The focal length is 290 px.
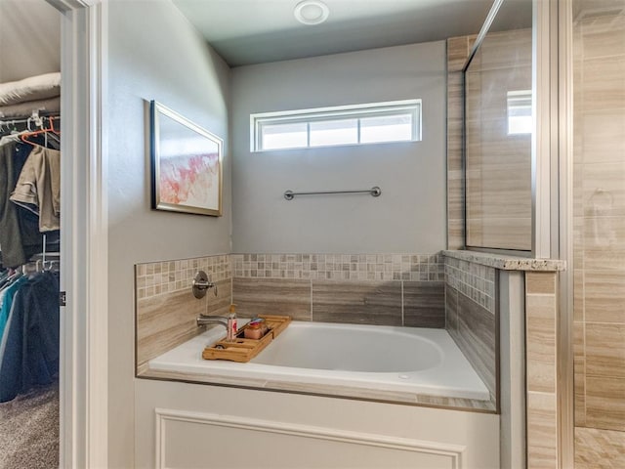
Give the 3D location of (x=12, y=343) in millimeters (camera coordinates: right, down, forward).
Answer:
(-1648, 598, 1615)

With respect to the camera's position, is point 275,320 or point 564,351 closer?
point 564,351

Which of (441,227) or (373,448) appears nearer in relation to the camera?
(373,448)

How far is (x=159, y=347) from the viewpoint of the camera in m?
1.44

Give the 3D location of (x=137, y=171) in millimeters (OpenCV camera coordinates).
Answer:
(-805, -289, 1352)

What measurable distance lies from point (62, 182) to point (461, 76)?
87.6 inches

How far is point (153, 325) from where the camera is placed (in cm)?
140

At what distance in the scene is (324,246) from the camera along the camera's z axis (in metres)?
2.07

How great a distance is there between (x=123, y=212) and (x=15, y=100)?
115cm

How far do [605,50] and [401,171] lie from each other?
1033 millimetres

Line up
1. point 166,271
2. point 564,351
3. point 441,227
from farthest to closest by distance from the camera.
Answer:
point 441,227
point 166,271
point 564,351

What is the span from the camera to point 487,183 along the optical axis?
160 centimetres

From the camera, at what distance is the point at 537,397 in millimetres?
951

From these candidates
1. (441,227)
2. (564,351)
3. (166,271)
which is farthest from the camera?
(441,227)

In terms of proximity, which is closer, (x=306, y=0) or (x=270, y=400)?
(x=270, y=400)

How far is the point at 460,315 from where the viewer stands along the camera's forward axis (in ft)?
5.12

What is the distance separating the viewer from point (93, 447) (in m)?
1.12

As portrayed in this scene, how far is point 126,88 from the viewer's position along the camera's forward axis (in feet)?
4.25

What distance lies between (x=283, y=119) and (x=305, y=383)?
179 centimetres

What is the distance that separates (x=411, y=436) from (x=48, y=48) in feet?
8.05

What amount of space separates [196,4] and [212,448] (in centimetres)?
219

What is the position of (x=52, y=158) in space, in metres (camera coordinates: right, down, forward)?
(-1.48, -0.43, 1.68)

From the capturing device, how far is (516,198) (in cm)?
127
